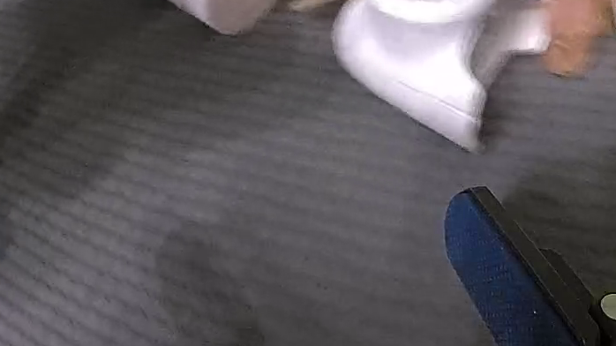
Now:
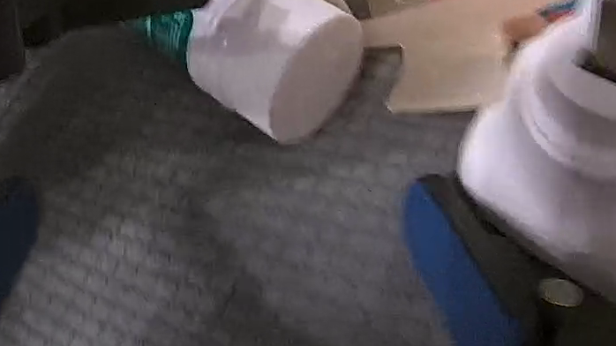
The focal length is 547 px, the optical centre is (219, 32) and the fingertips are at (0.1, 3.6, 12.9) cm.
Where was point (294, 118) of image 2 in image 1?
[229, 15]
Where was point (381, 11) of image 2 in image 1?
out of view
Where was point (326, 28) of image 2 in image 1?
out of view
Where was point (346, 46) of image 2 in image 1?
out of view
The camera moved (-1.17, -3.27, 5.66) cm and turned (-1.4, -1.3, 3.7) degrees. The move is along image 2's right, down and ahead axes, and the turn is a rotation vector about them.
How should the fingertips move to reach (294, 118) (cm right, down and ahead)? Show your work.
In image 1: (229, 15)
Lens distortion: small
Without the rotation = (229, 15) rotated by (1.4, 1.3, -3.7) degrees = (240, 1)
Parallax in y = 1 - 118 = -117 px
Pixels from centre = 1 - 32 = -31 px
Depth = (focal length * move down - pixels from centre * move ahead) / parallax = (547 * (-3.27) - (-31) * 5.66) / (-117) = (-1788.69 - (-175.46)) / (-117) = -1613.23 / (-117) = 13.8 cm
Right of the camera = (x - centre x) * depth / focal length = (294 - 219) * 13.8 / 547 = 1.9 cm
Down from the camera = (y - centre y) * depth / focal length = (118 - 32) * 13.8 / 547 = 2.2 cm
Offset = (right, down, depth) - fingertips = (1.9, 2.2, 13.8) - (0.1, 3.6, 12.9) = (1.8, -1.4, 0.9) cm
Between the fingers? maybe
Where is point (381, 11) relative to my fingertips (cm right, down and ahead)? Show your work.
In image 1: out of view, so can't triangulate
Depth by eye ≈ 13.1 cm
Right of the camera = (x - centre x) * depth / focal length = (381 - 219) * 13.1 / 547 = 3.9 cm
Down from the camera = (y - centre y) * depth / focal length = (11 - 32) * 13.1 / 547 = -0.5 cm
Offset = (right, down, depth) - fingertips = (3.9, -0.5, 13.1) - (0.1, 3.6, 12.9) = (3.8, -4.1, 0.2) cm
Between the fingers? no
